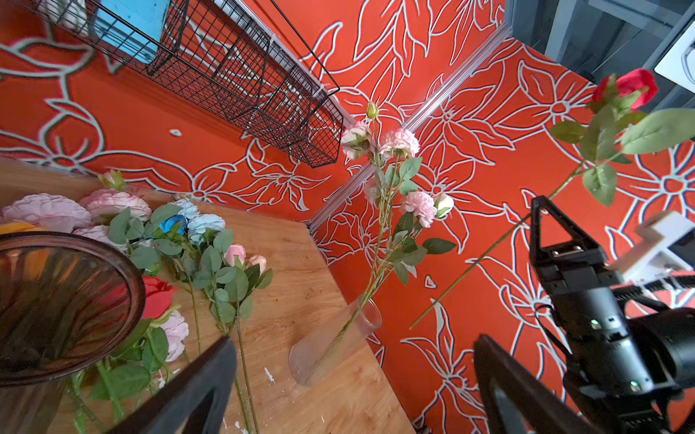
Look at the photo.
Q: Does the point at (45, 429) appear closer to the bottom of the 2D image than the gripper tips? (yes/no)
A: Yes
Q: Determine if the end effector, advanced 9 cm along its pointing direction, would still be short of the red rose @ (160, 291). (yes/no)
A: Yes
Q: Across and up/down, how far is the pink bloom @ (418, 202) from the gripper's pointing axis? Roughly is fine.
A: 13 cm right / 11 cm down
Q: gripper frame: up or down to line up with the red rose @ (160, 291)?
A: Down
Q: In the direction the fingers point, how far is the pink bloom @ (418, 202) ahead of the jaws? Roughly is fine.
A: 36 cm
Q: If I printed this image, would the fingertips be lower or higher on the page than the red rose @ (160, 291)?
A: Lower
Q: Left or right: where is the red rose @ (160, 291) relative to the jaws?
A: Left
